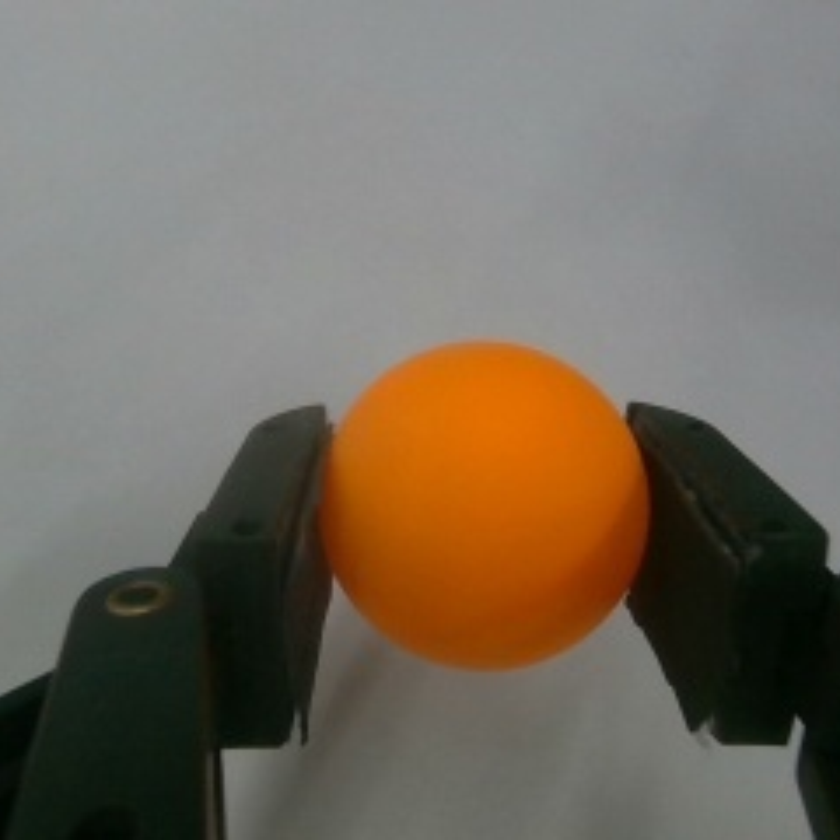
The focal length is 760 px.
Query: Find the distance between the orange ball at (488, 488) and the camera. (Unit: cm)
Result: 6.9 cm
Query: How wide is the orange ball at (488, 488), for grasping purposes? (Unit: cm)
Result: 3.3 cm
